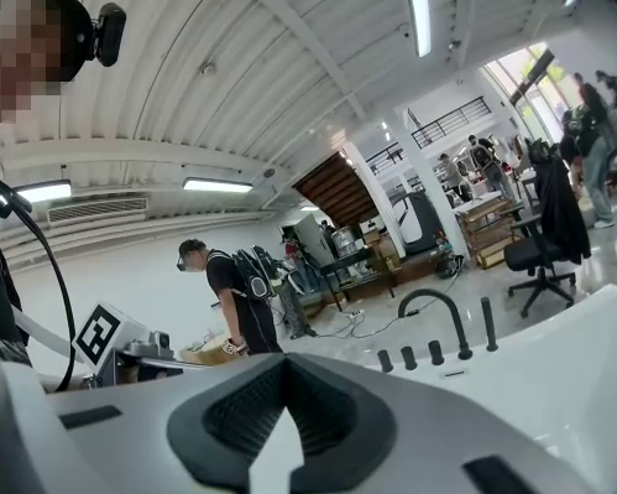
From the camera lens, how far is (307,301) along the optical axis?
11.627 feet

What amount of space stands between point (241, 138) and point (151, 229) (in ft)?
5.887

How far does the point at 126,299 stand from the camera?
1841 mm

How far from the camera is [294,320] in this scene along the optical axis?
2.701 m

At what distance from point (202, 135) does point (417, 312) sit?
304.1cm

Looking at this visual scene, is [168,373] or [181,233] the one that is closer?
[168,373]

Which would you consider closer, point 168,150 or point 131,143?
point 131,143

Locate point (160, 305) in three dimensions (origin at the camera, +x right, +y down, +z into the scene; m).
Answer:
(-2.188, 0.839, 2.179)

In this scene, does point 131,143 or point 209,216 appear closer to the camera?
point 131,143

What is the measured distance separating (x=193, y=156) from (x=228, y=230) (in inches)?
80.52

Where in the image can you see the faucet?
(459,325)

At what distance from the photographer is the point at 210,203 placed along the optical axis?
10.297 feet

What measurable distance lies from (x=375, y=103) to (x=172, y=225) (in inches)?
143.25

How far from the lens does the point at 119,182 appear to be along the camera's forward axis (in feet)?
4.779

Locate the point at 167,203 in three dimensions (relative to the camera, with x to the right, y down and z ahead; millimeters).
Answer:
(-2172, -725, 2425)

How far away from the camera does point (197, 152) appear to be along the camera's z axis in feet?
6.012

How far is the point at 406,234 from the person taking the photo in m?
3.161

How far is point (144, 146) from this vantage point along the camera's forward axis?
129.6 cm
